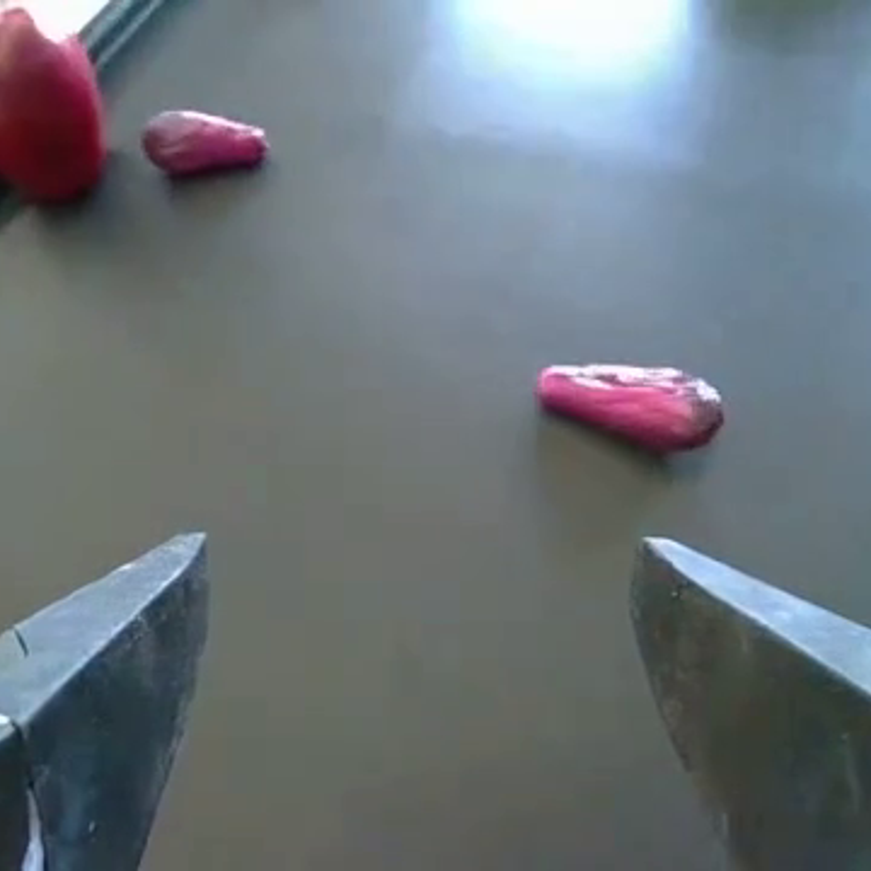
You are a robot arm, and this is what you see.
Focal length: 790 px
Figure out the length of the purple root. Use centimeters.

approximately 5.7 centimetres

